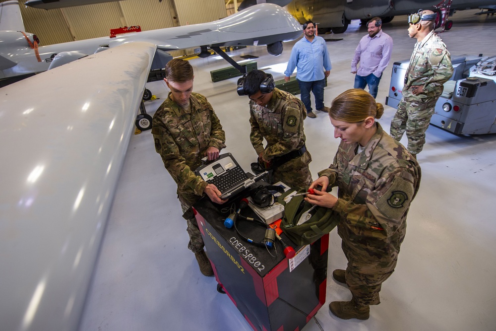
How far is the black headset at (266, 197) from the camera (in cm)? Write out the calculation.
Endpoints: (249, 192), (284, 190)
Actual size ~ 19.6 cm
Apparent size = sqrt((284 - 249)**2 + (192 - 190)**2) = 35 px
Focal length ~ 240 px
Distance = focal length * actual size / apparent size = 240 * 19.6 / 35 = 134.4 cm
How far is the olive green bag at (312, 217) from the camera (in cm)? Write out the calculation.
Endpoints: (283, 193), (328, 233)
Actual size ~ 30.4 cm
Apparent size = sqrt((328 - 283)**2 + (233 - 193)**2) = 60 px
Distance = focal length * actual size / apparent size = 240 * 30.4 / 60 = 121.6 cm
